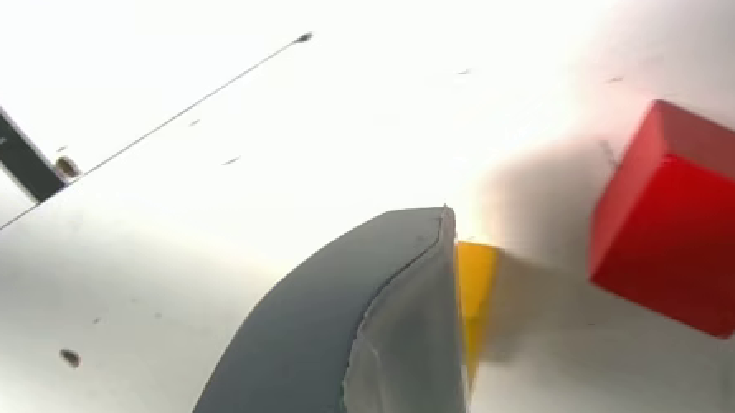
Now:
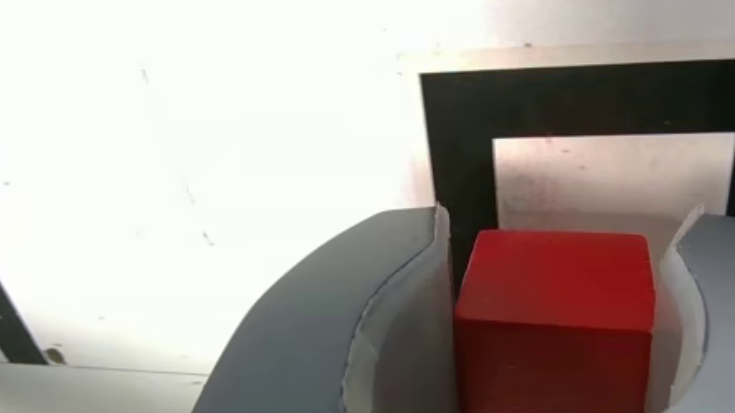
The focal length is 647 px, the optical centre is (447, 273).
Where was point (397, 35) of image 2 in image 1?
out of view
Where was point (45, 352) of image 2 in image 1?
[57, 168]
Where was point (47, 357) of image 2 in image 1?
[61, 175]
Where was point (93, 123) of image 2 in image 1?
out of view
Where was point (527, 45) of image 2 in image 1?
out of view
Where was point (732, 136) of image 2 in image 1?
out of view
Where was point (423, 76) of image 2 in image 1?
out of view
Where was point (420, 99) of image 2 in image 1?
out of view
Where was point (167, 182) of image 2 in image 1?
out of view
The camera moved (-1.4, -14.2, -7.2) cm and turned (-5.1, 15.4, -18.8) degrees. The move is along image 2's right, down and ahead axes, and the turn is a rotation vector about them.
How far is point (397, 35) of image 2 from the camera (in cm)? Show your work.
In image 1: out of view, so can't triangulate
Depth by eye ≈ 16.2 cm
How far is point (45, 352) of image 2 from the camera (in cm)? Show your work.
In image 1: (57, 168)
Lens distortion: small
With the camera's turn undone = (57, 168) rotated by (5.1, -15.4, 18.8) degrees = (-162, -111)
Parallax in y = -111 - 352 = -463 px
Pixels from centre = -111 - 273 = -384 px
Depth = (focal length · move down - pixels from centre · move ahead) / parallax = (647 · (-14.2) - (-384) · (-7.2)) / (-463) = (-9187.4 - 2764.8) / (-463) = -11952.2 / (-463) = 25.8 cm
